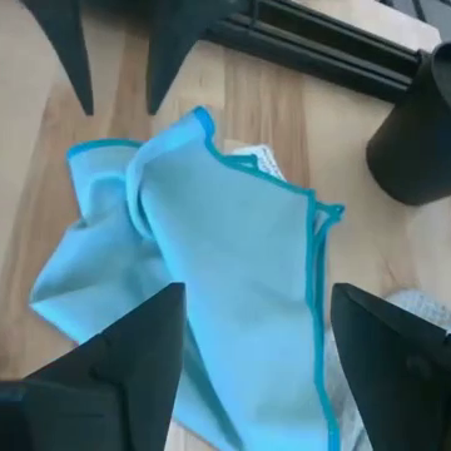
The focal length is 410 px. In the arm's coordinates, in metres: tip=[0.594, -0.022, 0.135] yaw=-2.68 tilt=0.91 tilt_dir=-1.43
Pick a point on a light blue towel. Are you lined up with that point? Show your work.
Light blue towel: at (196, 221)
Going straight down, the gripper lands at: (141, 371)
Gap right in the picture ~ 0.024 m
Gap up in the picture ~ 0.094 m
Picture right, in the arm's axes = (cos(yaw), sin(yaw)) = (cos(-2.68), sin(-2.68)) = (-0.895, -0.445)
Picture up, in the arm's axes = (-sin(yaw), cos(yaw)) = (0.445, -0.895)
Move = gap right * picture right + gap up * picture up = 0.024 * (-0.895, -0.445) + 0.094 * (0.445, -0.895) = (0.020, -0.095) m
Target = tip + move = (0.594, -0.022) + (0.020, -0.095) = (0.614, -0.117) m
Length of the move = sqrt(0.020**2 + (-0.095)**2) = 0.097 m
Lined up (within 0.02 m)? 0.097 >= 0.02, so no
